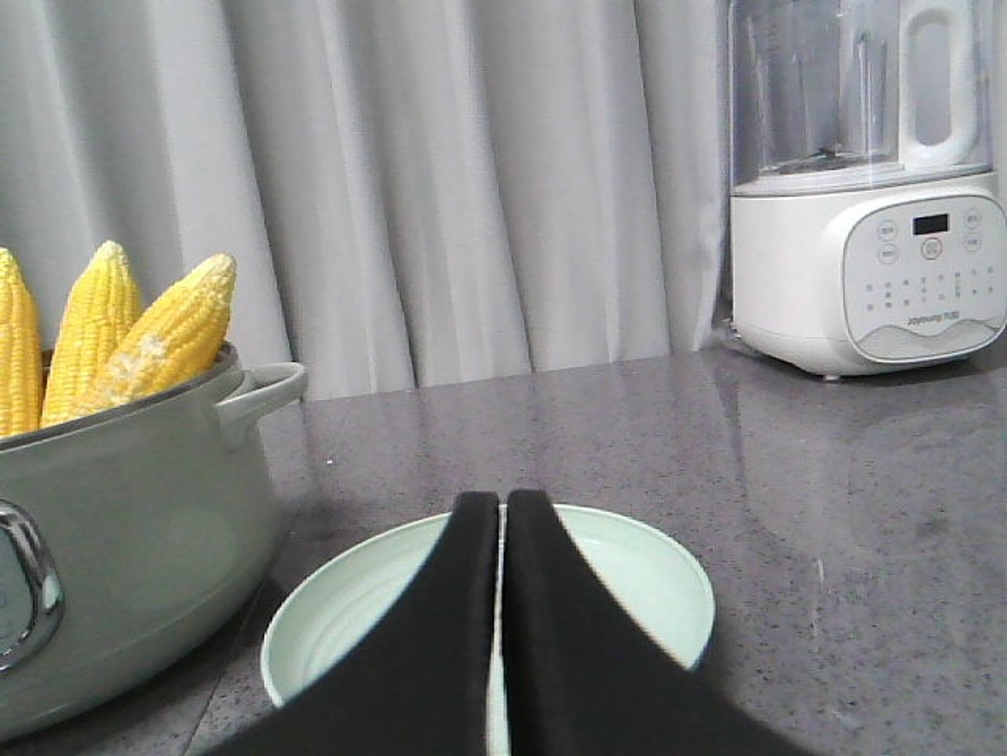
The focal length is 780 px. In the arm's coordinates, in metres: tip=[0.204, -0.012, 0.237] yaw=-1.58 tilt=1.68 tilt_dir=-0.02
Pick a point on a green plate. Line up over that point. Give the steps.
Green plate: pixel (661, 585)
Where the gripper would land: below the picture
Gap right in the picture ≈ 0.066 m
Gap up in the picture ≈ 0.215 m
Picture right, in the arm's axes = (cos(yaw), sin(yaw)) = (cos(-1.58), sin(-1.58)) = (-0.009, -1.000)
Picture up, in the arm's axes = (-sin(yaw), cos(yaw)) = (1.000, -0.009)
Move = gap right × picture right + gap up × picture up = 0.066 × (-0.009, -1.000) + 0.215 × (1.000, -0.009) = (0.214, -0.068) m
New position = tip + move = (0.204, -0.012) + (0.214, -0.068) = (0.418, -0.080) m
Length of the move = √(0.214² + (-0.068)²) = 0.225 m
Lined up before the move (within 0.02 m)? 0.225 ≥ 0.02, so no
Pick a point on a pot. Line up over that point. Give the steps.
Pot: pixel (128, 537)
Where the gripper would land: below the picture
Gap right in the picture ≈ -0.162 m
Gap up in the picture ≈ 0.198 m
Picture right, in the arm's axes = (cos(yaw), sin(yaw)) = (cos(-1.58), sin(-1.58)) = (-0.009, -1.000)
Picture up, in the arm's axes = (-sin(yaw), cos(yaw)) = (1.000, -0.009)
Move = gap right × picture right + gap up × picture up = -0.162 × (-0.009, -1.000) + 0.198 × (1.000, -0.009) = (0.199, 0.160) m
New position = tip + move = (0.204, -0.012) + (0.199, 0.160) = (0.403, 0.148) m
Length of the move = √(0.199² + 0.160²) = 0.255 m
Lined up before the move (within 0.02 m)? 0.255 ≥ 0.02, so no
